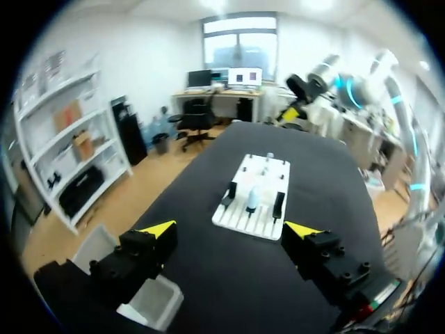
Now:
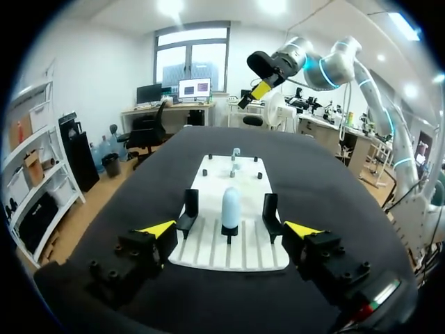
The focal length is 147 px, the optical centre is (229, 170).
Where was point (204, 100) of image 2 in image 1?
[253, 88]
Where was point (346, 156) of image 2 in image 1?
[383, 163]
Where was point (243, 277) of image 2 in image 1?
[251, 238]
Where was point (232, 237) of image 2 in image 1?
[251, 214]
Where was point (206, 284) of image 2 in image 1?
[230, 237]
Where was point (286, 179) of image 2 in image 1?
[302, 182]
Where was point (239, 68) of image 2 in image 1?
[288, 59]
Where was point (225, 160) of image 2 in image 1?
[261, 160]
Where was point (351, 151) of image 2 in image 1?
[388, 159]
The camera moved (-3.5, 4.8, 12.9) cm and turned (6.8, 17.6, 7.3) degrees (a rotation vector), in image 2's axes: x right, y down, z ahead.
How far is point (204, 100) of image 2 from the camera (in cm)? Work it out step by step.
In image 1: (253, 88)
Lens distortion: too large to triangulate
Depth ≈ 225.4 cm
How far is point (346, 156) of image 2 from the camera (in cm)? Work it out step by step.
In image 1: (383, 163)
Lens distortion: too large to triangulate
Depth ≈ 142.7 cm
